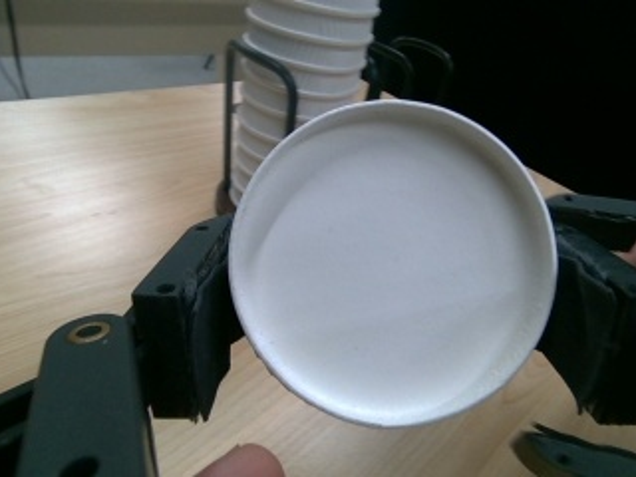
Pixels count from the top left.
width (the paper cup near <394, 261>) = 6.3 centimetres.
